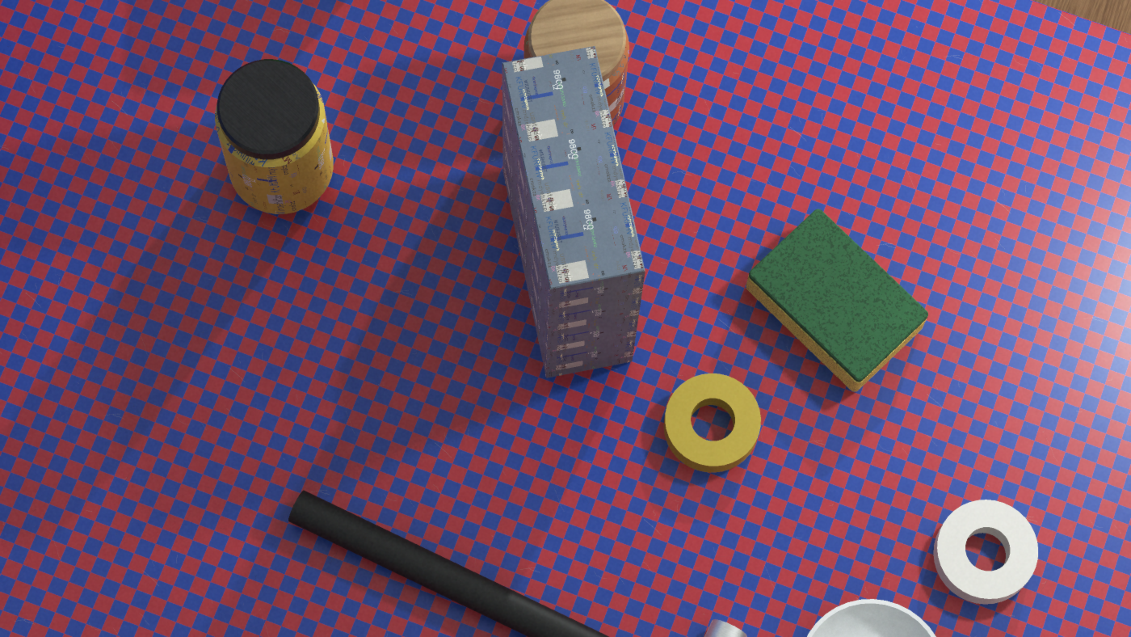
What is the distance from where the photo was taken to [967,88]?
2.129 meters

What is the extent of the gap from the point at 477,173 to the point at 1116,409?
1.640 feet

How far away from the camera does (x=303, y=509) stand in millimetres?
1999

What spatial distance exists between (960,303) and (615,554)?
317mm

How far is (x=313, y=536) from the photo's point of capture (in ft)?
6.625

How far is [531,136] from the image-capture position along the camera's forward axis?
1.883 meters

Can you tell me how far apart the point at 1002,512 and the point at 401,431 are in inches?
17.09

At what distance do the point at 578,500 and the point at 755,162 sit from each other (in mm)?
291

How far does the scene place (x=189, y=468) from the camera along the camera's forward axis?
6.667ft

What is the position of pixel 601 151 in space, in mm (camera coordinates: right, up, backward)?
(24, 111, -1881)

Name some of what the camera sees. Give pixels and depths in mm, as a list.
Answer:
- jar (274,137): 1973 mm

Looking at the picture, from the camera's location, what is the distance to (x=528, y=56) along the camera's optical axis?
6.621ft

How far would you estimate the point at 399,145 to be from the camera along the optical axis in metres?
2.107

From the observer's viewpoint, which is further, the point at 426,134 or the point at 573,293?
the point at 426,134

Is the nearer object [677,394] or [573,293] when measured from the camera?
[573,293]

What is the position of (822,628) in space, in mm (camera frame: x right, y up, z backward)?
(181, -217, -1986)

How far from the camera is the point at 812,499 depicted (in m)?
2.034
